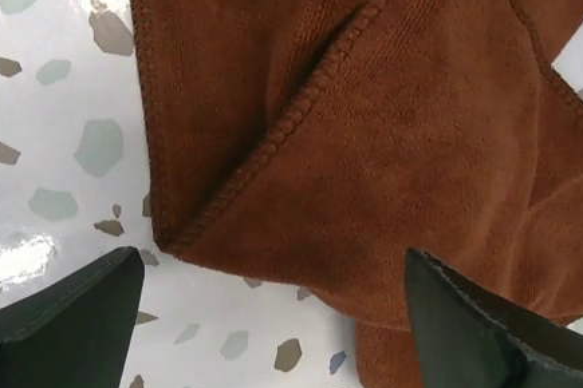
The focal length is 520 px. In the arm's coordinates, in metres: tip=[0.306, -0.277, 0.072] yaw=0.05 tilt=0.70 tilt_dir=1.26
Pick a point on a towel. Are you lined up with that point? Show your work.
Towel: at (358, 14)
Going straight down, the gripper lands at: (243, 221)
Error right in the image ≈ 0.035 m
Error up in the image ≈ 0.070 m
Image right, in the arm's axes = (cos(yaw), sin(yaw)) = (cos(0.05), sin(0.05)) = (0.999, 0.050)
Image up, in the arm's axes = (-sin(yaw), cos(yaw)) = (-0.050, 0.999)
Move = error right × image right + error up × image up = 0.035 × (0.999, 0.050) + 0.070 × (-0.050, 0.999) = (0.031, 0.072) m
Target = tip + move = (0.306, -0.277) + (0.031, 0.072) = (0.337, -0.205) m
Distance to move = √(0.031² + 0.072²) = 0.078 m
Lined up (within 0.02 m)? 0.078 ≥ 0.02, so no
